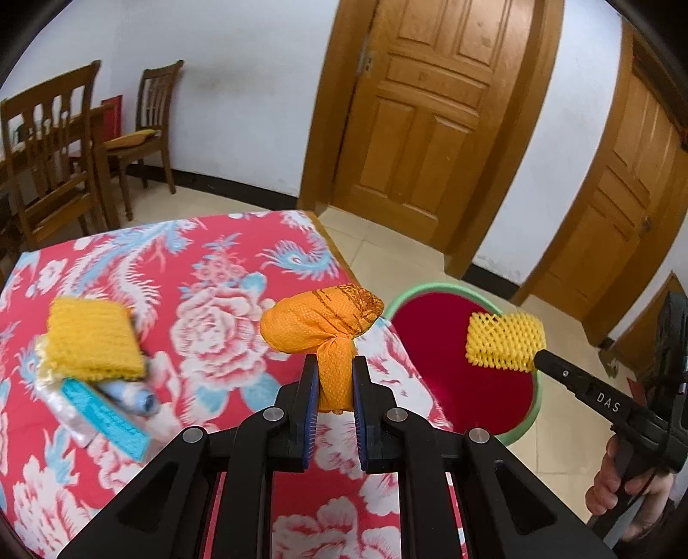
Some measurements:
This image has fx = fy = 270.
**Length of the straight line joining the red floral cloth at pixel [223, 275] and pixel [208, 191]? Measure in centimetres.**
~157.5 centimetres

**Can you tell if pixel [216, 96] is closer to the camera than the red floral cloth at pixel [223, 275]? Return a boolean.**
False

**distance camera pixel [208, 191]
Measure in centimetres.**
~151.3 centimetres

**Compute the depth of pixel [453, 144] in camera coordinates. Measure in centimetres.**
~113.1 centimetres

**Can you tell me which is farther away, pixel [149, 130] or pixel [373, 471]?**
Pixel [149, 130]

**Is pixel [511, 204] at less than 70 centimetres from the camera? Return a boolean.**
False

